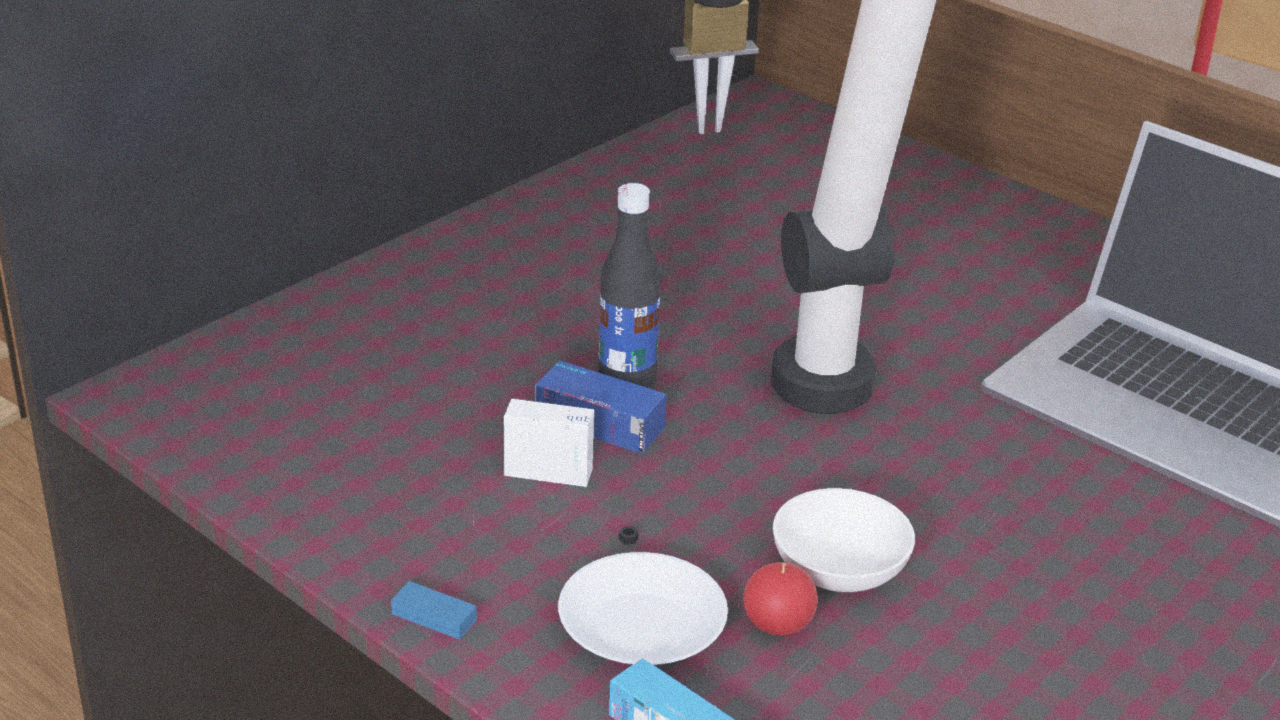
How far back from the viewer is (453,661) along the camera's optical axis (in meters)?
1.582

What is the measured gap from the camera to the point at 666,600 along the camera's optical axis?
1.650 m

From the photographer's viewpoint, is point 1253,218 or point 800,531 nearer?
point 800,531

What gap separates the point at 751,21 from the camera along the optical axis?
8.284 feet

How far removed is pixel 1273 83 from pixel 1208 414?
9.114ft

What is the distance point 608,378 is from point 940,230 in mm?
560

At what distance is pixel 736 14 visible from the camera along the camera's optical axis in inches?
83.62

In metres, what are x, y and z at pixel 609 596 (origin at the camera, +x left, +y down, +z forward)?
(0.027, 0.209, 1.649)

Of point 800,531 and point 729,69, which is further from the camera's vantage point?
point 729,69

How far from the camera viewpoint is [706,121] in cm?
245.3

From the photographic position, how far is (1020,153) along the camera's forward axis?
2.323 m

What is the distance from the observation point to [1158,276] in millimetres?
2030

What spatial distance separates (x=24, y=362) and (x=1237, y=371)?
124.9 cm

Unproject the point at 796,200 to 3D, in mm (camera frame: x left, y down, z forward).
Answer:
(-191, -195, 2281)

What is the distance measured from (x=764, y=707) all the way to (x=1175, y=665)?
36.4 centimetres

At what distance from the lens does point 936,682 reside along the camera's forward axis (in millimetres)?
1580

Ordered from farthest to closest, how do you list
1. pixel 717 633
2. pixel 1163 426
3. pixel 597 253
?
pixel 597 253 → pixel 1163 426 → pixel 717 633

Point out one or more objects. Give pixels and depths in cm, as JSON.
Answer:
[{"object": "laptop", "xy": [1175, 327], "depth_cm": 202.7}, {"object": "nut", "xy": [628, 535], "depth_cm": 171.7}]
